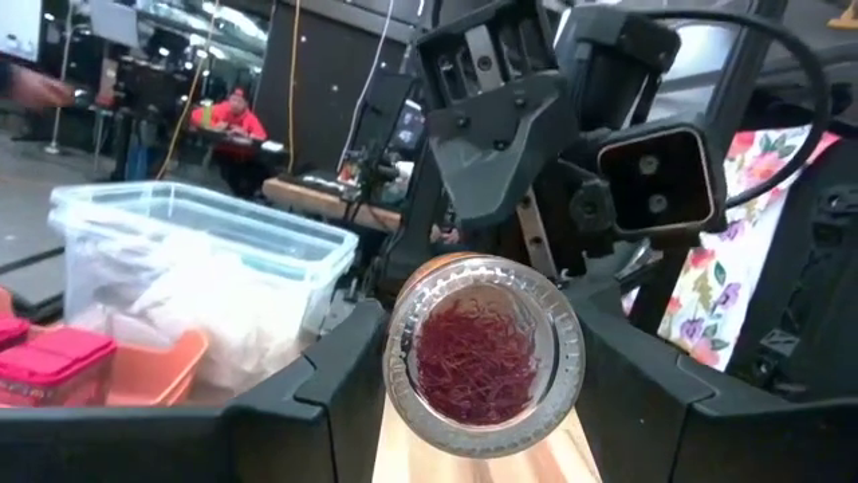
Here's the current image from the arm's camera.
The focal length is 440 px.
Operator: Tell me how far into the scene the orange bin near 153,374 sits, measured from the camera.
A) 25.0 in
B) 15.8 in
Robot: B) 15.8 in
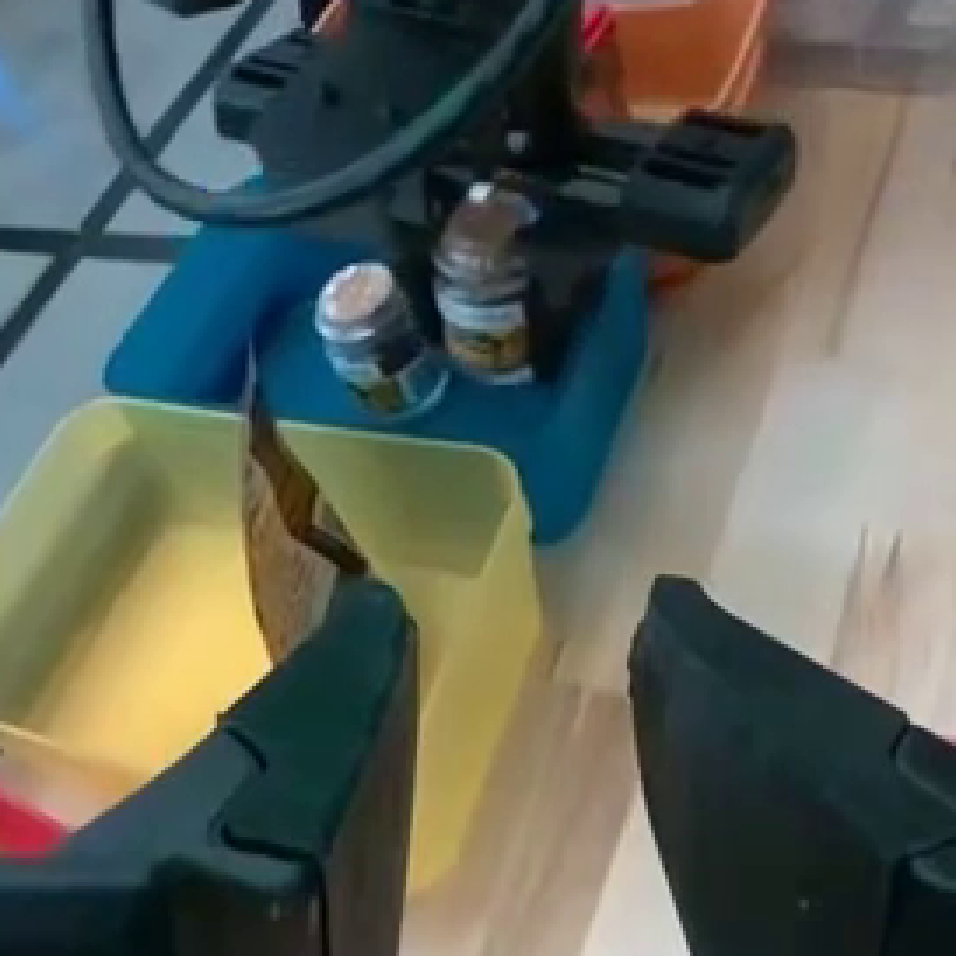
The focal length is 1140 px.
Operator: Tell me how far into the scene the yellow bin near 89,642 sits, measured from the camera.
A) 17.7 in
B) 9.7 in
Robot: A) 17.7 in
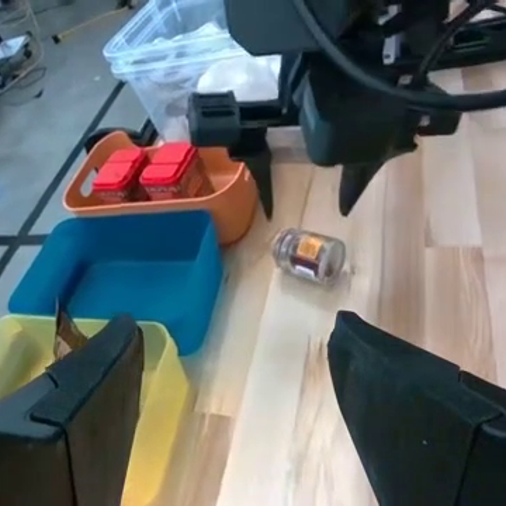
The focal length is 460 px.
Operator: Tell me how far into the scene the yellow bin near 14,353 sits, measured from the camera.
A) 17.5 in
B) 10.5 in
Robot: A) 17.5 in
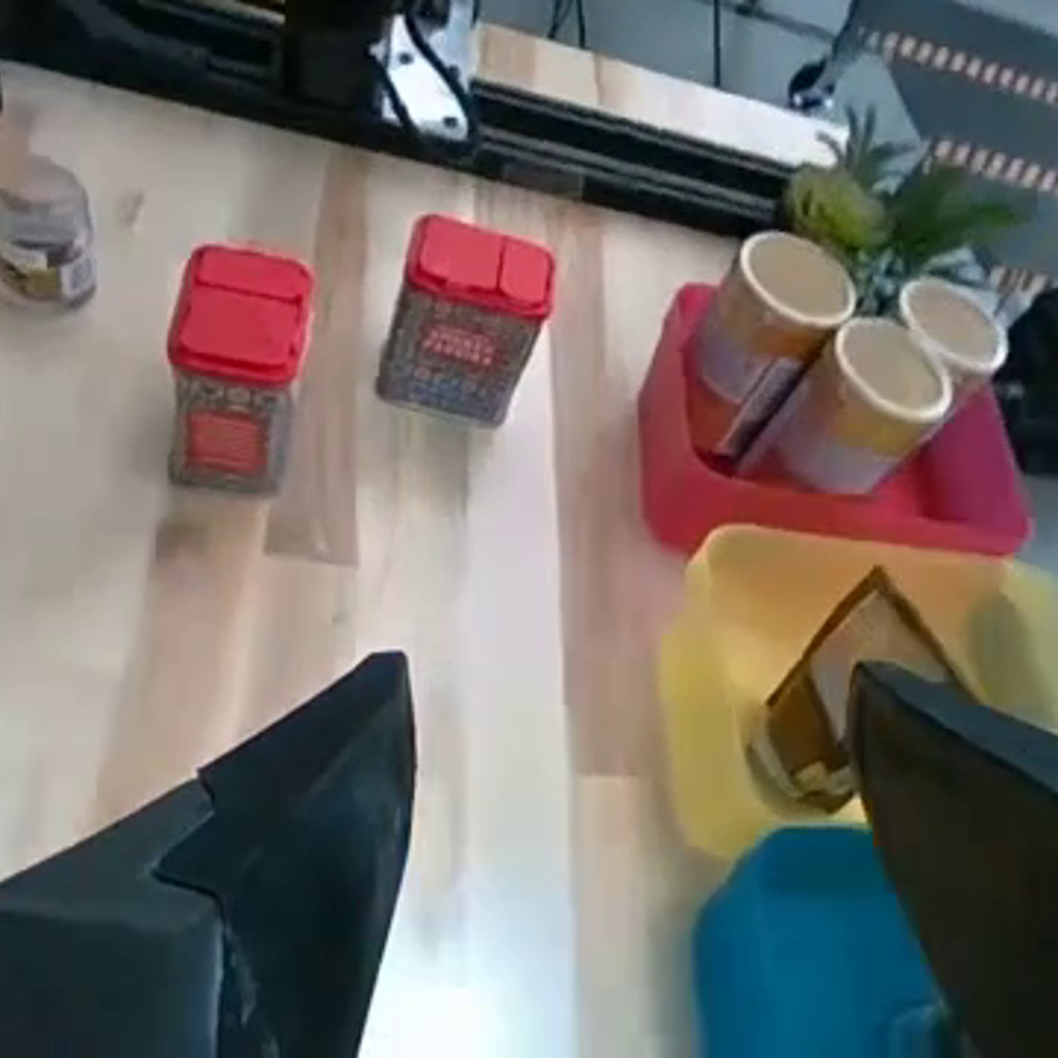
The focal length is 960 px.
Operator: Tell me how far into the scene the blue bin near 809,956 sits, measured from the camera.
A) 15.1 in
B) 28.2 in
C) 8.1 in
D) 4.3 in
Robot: A) 15.1 in
